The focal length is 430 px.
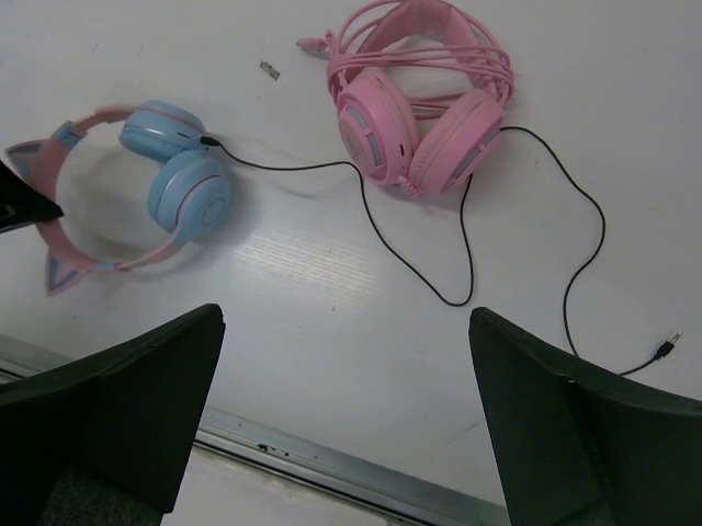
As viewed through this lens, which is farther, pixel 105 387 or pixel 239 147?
pixel 239 147

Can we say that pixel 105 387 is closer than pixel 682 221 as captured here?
Yes

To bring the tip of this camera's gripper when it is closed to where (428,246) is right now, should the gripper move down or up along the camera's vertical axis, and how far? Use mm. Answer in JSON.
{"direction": "up", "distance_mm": 34}

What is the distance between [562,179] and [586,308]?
133mm

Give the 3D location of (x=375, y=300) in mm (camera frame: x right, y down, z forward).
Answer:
(16, 42, 449)

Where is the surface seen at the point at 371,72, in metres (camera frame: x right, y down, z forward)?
(0.010, -0.167, 0.384)

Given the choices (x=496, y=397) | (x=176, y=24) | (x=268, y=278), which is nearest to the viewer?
(x=496, y=397)

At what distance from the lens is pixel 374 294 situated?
450 millimetres

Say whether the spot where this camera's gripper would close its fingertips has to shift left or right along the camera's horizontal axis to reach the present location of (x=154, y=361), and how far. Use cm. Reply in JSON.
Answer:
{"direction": "left", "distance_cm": 4.3}

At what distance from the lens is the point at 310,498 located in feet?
1.392

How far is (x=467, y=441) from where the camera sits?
0.417 m

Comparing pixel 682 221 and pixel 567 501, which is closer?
pixel 567 501

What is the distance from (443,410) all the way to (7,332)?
1.673ft

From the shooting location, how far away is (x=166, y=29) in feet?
1.744

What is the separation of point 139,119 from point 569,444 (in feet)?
1.510

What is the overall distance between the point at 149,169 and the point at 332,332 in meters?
0.293

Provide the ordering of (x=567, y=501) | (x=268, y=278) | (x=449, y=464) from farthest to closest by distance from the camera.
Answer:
(x=268, y=278) > (x=449, y=464) > (x=567, y=501)

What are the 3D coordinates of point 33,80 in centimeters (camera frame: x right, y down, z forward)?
(-42.1, -23.1, 54.8)

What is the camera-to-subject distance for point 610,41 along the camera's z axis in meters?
0.454

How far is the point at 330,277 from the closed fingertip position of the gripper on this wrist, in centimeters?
31.0

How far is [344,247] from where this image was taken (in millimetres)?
461

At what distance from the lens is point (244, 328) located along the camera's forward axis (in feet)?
1.522

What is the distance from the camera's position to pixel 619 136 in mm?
439

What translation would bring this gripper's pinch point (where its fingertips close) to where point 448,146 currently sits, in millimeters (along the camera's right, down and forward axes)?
(80, -115, 214)

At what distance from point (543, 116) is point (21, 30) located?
2.181 ft

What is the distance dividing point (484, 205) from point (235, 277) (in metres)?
0.278

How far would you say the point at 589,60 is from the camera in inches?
17.89
